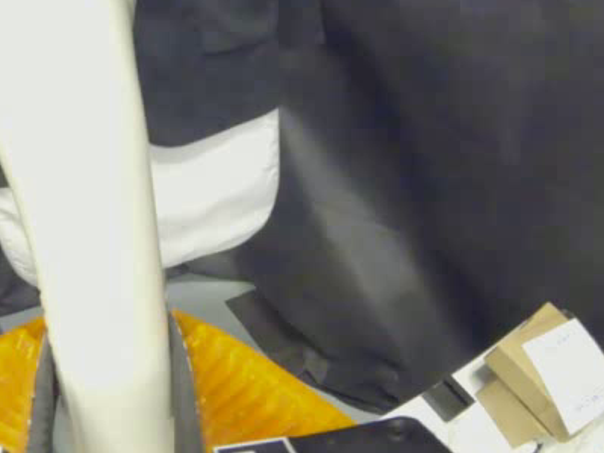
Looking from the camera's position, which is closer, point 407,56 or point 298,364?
point 407,56

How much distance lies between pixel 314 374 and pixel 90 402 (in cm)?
118.7

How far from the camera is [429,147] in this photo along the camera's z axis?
77.9cm

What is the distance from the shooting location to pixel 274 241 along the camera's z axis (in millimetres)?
1245

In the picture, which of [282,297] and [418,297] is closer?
[418,297]

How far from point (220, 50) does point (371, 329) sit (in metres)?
0.913

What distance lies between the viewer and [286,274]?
4.181 ft

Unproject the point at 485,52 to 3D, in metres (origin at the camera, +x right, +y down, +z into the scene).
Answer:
(0.272, -0.244, 0.602)

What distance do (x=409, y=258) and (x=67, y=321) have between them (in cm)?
90.3

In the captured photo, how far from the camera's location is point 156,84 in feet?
1.334

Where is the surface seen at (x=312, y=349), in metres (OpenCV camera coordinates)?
(0.050, 0.375, 1.280)

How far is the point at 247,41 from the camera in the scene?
1.433 ft

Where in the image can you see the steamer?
(49, 132)

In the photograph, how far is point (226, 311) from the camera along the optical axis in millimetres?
1307

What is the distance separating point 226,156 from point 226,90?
83 mm

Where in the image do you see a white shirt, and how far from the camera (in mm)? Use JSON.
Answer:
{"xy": [223, 191], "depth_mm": 522}

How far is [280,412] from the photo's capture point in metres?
0.103

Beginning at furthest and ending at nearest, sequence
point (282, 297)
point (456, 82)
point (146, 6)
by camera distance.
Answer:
point (282, 297)
point (456, 82)
point (146, 6)

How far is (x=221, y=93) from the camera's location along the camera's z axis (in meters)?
0.453
